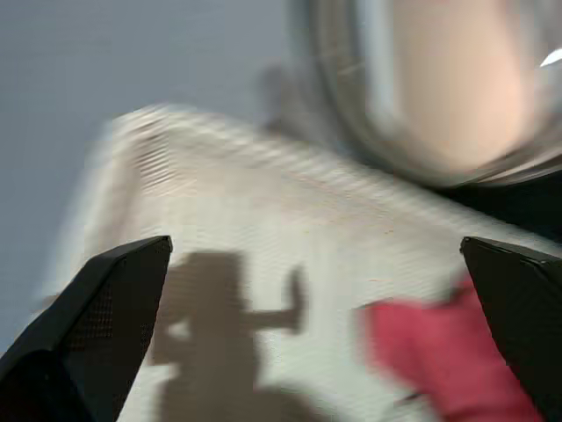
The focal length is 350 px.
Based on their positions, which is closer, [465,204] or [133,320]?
[133,320]

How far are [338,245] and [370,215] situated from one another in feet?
0.13

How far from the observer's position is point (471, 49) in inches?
10.53

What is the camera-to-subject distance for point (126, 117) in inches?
9.16

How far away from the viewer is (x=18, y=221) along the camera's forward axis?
0.25 metres

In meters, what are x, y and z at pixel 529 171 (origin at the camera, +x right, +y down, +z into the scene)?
(0.230, -0.039, 0.312)

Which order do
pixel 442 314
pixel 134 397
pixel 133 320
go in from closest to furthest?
pixel 133 320
pixel 134 397
pixel 442 314

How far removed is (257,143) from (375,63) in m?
0.14

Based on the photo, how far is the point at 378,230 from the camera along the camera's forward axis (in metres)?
0.33

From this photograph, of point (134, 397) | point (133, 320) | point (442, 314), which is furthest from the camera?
point (442, 314)

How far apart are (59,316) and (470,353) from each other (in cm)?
32.5

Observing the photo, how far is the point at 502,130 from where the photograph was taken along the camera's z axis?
0.28 metres

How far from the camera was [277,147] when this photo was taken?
0.27 meters

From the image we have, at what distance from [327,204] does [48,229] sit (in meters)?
0.22

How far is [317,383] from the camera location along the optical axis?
28.5 cm

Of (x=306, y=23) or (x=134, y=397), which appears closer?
(x=134, y=397)

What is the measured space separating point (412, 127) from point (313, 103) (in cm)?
9.8

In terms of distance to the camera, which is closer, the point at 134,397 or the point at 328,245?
the point at 134,397

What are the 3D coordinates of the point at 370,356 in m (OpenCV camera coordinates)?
(0.083, 0.128, 0.308)

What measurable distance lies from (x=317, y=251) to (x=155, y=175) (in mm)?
155

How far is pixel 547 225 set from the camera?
0.33 m

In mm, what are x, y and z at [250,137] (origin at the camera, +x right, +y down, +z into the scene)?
(-21, -58, 261)

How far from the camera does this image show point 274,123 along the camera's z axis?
325mm
